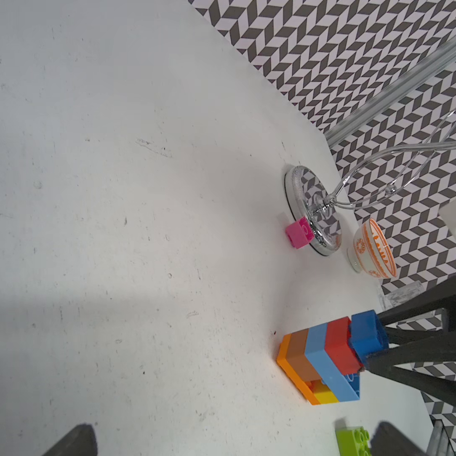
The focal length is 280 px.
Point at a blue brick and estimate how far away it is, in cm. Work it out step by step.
Position in the image: (369, 339)
Edges: (350, 344), (382, 326)
Span in the image = sqrt((382 - 350)^2 + (344 - 326)^2) = 37 px
Real span ≈ 3.0 cm
Distance = focal length * real span / span in the image = 280 * 3.0 / 37 = 22.7 cm
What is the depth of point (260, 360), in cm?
25.6
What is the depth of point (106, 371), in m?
0.156
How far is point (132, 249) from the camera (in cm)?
19.7
